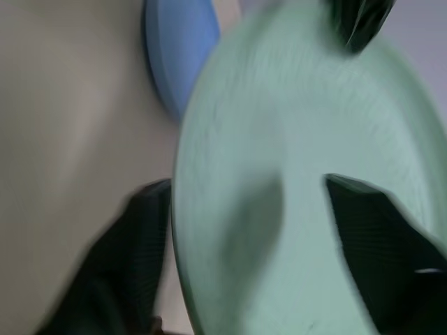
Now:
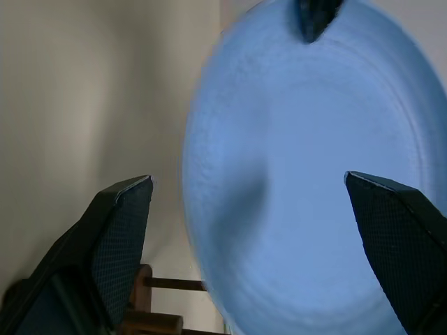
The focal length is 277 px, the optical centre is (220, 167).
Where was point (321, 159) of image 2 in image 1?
hidden
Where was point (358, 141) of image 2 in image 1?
hidden
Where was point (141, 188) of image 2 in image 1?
on the gripper
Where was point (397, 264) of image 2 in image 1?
on the gripper
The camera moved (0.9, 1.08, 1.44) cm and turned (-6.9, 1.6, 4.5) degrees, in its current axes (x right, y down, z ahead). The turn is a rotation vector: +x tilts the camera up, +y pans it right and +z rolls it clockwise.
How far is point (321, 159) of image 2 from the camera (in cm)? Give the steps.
Match in image 1: hidden, so can't triangulate
Depth ~ 14.4 cm
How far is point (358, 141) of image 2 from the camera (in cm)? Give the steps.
Match in image 1: hidden, so can't triangulate
Depth ~ 16.2 cm
